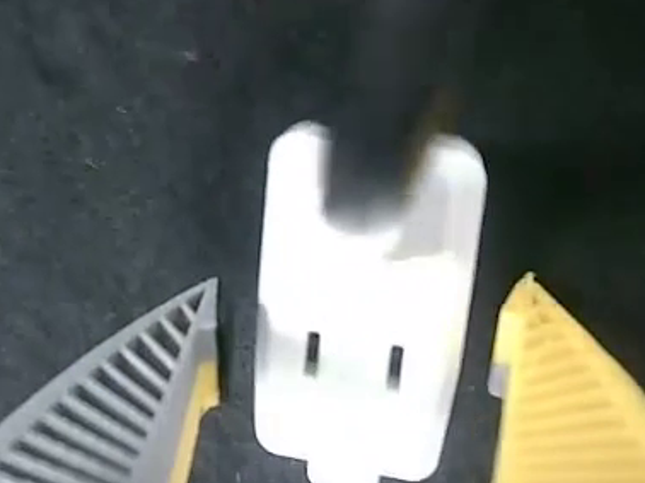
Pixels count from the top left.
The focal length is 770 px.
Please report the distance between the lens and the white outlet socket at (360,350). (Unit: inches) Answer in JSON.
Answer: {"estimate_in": 4.4}
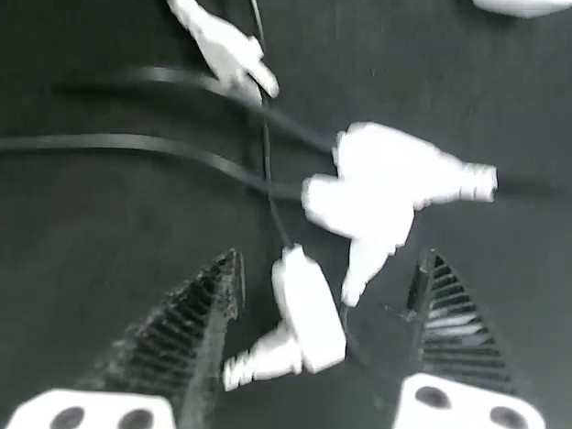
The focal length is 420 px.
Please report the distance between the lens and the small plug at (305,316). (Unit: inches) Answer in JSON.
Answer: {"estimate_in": 8.1}
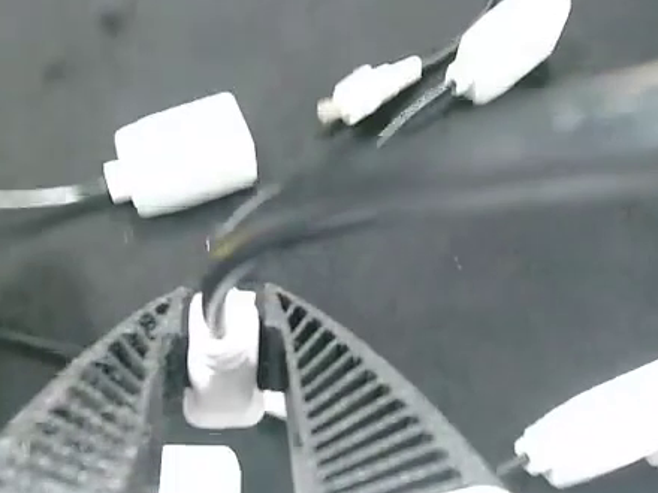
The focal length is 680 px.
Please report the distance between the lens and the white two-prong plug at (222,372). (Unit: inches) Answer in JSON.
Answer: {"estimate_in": 4.7}
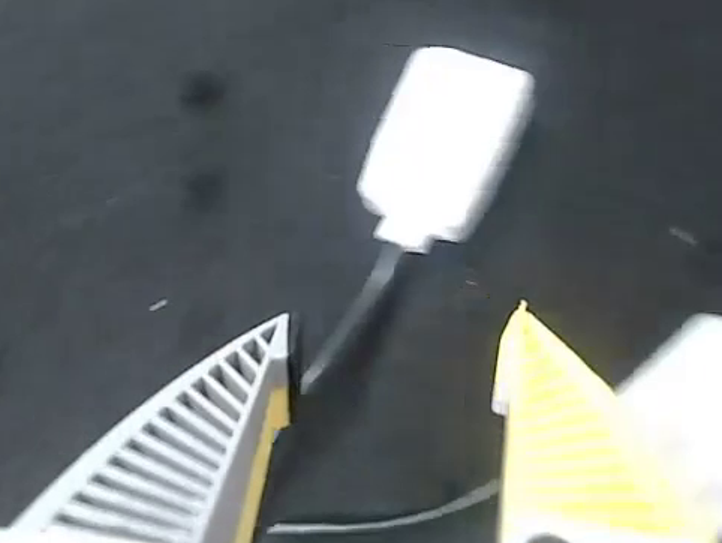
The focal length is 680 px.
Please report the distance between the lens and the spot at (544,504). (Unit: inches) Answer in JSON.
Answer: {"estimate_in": 3.5}
